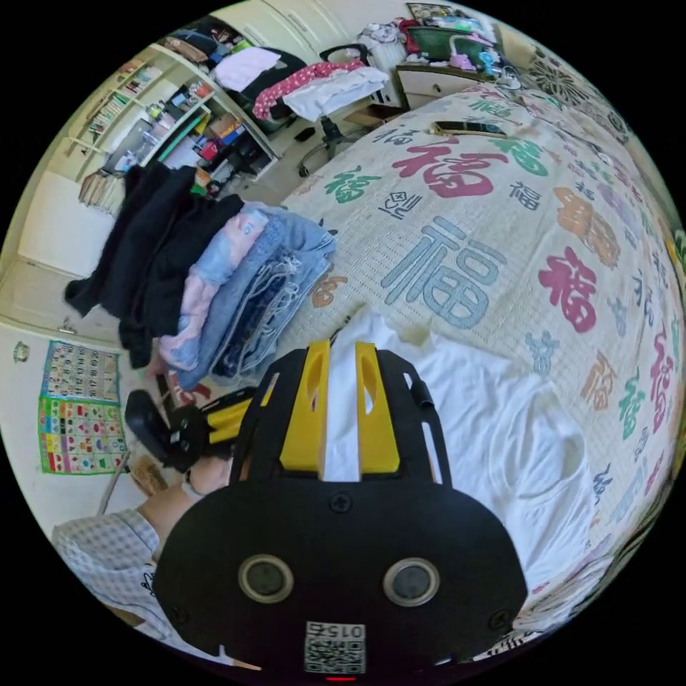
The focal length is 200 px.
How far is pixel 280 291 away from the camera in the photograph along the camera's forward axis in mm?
226

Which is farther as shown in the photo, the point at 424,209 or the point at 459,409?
the point at 424,209

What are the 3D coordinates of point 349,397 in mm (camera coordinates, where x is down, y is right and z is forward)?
(58, 7, 238)

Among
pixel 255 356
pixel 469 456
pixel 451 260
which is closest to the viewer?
pixel 469 456

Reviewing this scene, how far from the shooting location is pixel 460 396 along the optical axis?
0.193 meters

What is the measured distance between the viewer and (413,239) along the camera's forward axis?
23.7 cm

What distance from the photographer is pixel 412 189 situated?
250mm

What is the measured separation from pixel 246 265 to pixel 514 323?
1.005ft

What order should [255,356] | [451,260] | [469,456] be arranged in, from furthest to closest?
[255,356]
[451,260]
[469,456]

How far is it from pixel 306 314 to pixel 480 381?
235mm

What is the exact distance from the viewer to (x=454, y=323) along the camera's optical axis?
20.9cm

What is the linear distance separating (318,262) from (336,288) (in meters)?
0.043

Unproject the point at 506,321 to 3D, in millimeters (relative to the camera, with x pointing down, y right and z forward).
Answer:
(-32, 189, 185)

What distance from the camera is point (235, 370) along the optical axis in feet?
0.780

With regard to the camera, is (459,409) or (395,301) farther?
(395,301)

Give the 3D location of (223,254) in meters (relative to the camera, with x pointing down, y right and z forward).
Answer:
(-0.092, -0.116, 0.160)

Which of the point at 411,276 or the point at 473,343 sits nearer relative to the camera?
the point at 473,343

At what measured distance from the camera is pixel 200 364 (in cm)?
20.4

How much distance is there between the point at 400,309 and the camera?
9.16 inches

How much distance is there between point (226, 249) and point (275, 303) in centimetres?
8.7

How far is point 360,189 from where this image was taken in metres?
0.284

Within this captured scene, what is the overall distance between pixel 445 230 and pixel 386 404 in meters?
0.263

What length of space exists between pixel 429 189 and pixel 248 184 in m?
1.705
